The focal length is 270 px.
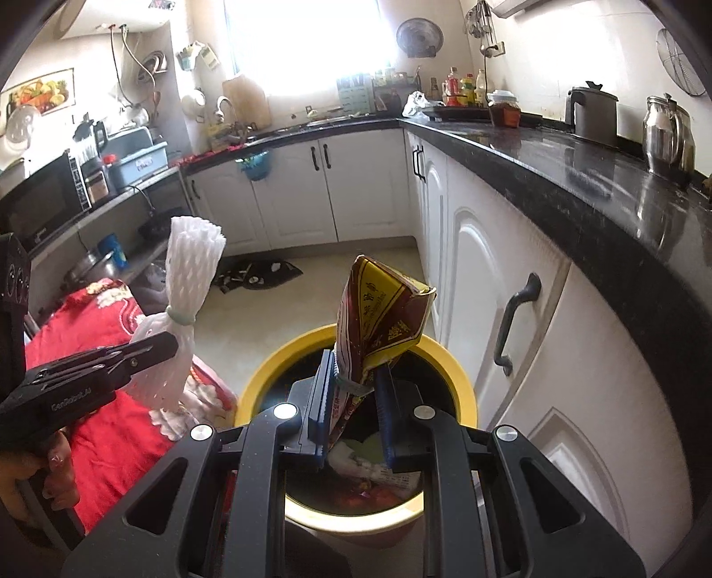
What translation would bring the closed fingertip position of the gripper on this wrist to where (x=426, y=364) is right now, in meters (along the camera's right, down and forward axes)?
(0.091, 0.055, 0.200)

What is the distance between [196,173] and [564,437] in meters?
1.754

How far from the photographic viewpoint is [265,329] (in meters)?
1.184

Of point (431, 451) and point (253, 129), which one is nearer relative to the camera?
point (431, 451)

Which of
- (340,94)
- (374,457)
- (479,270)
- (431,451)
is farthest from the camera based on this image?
(340,94)

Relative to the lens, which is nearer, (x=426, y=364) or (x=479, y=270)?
(x=426, y=364)

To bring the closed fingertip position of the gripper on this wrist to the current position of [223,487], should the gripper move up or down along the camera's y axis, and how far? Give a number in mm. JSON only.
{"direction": "down", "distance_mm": 18}

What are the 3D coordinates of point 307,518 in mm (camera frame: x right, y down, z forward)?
(-42, 203, 180)

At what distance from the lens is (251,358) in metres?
1.058

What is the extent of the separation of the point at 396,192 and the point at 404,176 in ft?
0.311

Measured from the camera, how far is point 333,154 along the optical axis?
47.78 inches

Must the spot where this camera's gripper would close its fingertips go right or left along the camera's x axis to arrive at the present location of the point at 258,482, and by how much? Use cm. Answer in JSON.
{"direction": "left", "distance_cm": 2.2}

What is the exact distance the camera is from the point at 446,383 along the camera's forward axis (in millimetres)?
296

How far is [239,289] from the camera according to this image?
4.837 ft

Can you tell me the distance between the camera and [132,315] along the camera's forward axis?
39.8cm

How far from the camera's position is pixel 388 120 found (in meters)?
1.100

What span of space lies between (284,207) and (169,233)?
0.684 m

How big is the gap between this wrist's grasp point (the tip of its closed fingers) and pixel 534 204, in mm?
139

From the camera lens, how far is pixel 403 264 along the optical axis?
1.385 m

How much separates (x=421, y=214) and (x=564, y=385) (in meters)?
0.972

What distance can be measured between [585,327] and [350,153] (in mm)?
1298

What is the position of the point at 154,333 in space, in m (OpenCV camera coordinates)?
(-0.137, 0.028, 0.150)

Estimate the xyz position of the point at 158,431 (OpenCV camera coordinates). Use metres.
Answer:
(-0.210, 0.150, 0.209)

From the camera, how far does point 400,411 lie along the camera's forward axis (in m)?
0.079

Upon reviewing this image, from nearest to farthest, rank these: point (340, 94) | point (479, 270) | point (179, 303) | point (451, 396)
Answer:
point (179, 303)
point (451, 396)
point (479, 270)
point (340, 94)

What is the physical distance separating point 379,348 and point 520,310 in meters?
0.198

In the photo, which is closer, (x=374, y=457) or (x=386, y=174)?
(x=374, y=457)
